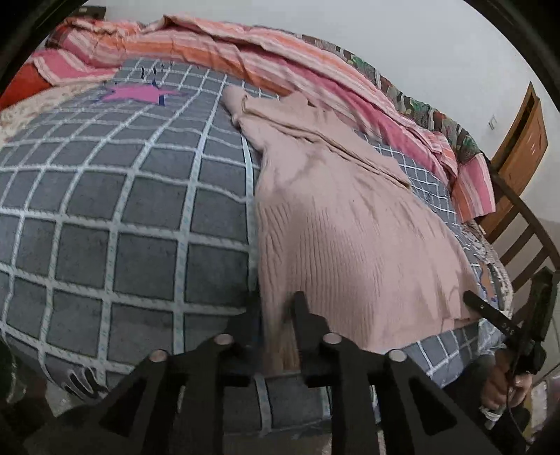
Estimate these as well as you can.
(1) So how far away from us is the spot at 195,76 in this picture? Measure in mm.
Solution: Around 322 mm.
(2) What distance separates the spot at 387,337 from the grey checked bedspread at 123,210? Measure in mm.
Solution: Around 198 mm.
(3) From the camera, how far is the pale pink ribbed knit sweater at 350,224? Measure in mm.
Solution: Around 154 mm.
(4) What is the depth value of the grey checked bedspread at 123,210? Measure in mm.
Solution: Around 99 mm.
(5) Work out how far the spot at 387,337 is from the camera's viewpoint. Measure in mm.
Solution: Around 137 mm.
